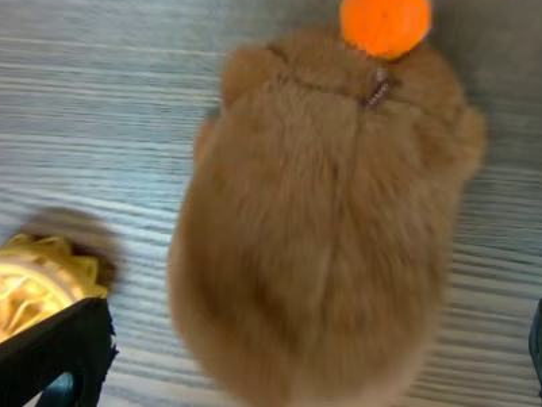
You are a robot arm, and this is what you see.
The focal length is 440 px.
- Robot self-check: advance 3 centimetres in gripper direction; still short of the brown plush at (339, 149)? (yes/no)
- no
